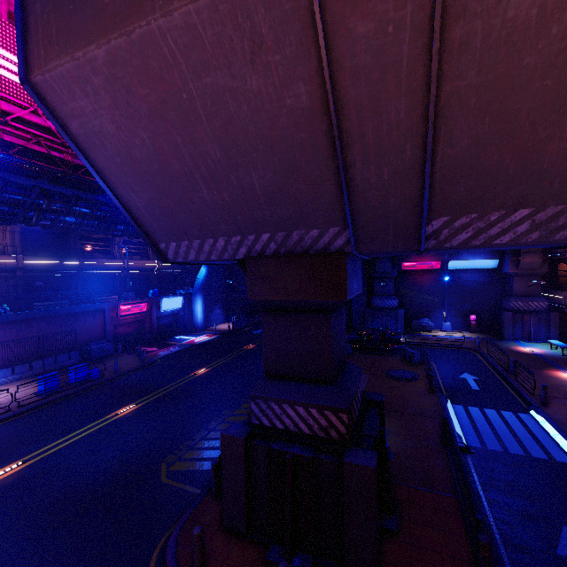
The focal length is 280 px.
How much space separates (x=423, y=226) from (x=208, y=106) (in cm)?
462

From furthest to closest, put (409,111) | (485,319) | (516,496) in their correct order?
(485,319) > (516,496) > (409,111)

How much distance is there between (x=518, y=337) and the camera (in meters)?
26.7

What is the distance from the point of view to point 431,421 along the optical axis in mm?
13023

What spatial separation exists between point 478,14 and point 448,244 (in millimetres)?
3603

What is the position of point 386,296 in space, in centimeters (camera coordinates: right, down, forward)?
(1150, 143, 3159)

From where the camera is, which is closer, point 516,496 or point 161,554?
point 161,554

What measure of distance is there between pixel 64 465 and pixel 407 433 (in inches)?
543

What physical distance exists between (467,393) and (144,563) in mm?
16713

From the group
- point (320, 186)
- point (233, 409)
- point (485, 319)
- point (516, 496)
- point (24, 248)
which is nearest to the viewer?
point (320, 186)

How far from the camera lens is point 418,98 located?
13.7 feet

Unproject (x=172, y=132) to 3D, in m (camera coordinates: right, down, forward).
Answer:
(-2.18, -2.96, 5.56)

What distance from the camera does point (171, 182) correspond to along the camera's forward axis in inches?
255

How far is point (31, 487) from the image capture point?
9.77 m

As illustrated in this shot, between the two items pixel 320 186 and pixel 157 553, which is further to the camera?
pixel 157 553

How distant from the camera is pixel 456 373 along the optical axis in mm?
19406

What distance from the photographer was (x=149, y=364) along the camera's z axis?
74.7 feet

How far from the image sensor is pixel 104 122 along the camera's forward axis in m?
5.77

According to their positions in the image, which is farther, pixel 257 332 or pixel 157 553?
pixel 257 332

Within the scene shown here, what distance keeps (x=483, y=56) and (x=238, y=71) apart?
3.43 metres

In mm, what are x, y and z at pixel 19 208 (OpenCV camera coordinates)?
(-14112, -4008, 15180)

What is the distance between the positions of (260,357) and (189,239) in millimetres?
18084

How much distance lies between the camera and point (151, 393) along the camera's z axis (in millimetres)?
17297
